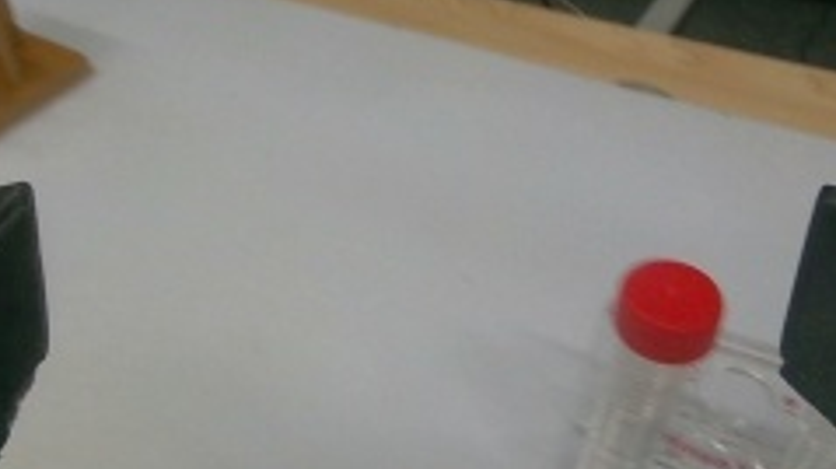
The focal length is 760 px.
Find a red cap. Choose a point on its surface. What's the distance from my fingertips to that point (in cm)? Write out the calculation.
Where the fingertips would meet: pixel (394, 229), depth ~ 11.2 cm
Red cap: pixel (666, 320), depth ~ 15.2 cm
Forward = object depth - fingertip depth = 15.2 - 11.2 = 4.0 cm
Right of the fingertips ~ 5.8 cm
Down from the fingertips ~ 2.1 cm
Total distance = sqrt(forward**2 + right**2 + down**2) = sqrt(4.0**2 + 5.8**2 + 2.1**2) = 7.4 cm
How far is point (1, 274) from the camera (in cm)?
7.6
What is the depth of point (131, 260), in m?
0.353
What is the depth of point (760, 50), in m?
1.478
